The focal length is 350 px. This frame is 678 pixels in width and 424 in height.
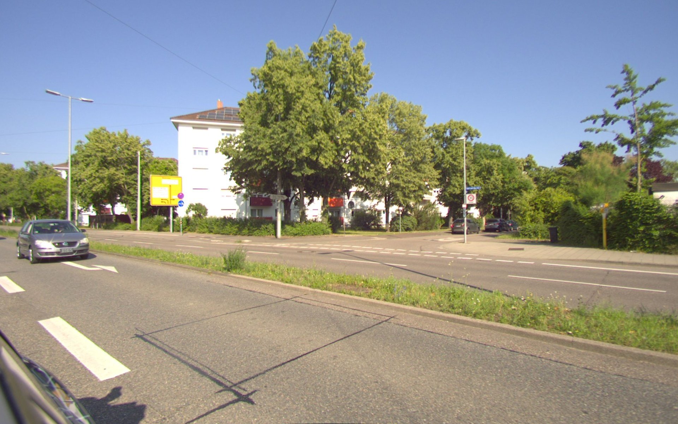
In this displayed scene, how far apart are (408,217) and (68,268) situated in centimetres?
3170

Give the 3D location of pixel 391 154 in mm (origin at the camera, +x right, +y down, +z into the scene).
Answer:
(4222, -3984, 25651)

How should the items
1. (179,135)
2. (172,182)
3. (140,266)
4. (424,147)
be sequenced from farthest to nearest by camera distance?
(179,135) > (172,182) > (424,147) > (140,266)

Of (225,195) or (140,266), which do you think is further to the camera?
(225,195)

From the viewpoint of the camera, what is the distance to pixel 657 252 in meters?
13.1

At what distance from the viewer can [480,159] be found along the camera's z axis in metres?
52.9

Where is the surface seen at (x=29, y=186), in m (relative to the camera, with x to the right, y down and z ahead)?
(-61.36, -4.85, 70.98)

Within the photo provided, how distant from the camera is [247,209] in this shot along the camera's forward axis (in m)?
47.8

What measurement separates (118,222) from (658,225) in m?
56.4

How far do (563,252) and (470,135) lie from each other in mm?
34196

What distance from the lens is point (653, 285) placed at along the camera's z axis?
770cm

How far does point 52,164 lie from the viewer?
77571 millimetres

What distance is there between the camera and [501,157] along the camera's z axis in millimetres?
55035

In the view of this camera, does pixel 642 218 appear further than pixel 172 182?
No

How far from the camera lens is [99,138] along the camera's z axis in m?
44.5

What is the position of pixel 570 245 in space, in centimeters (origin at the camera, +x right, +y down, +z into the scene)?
(1155, 163, 1718)

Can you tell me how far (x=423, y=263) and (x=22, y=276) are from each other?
11504 mm

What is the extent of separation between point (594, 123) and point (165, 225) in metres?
41.5

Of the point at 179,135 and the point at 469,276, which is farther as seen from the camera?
the point at 179,135

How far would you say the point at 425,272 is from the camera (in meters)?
9.65

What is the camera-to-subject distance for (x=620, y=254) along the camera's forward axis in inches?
527

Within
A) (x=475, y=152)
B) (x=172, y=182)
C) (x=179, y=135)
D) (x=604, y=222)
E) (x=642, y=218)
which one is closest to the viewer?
(x=642, y=218)

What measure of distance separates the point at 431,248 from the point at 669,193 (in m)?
15.9
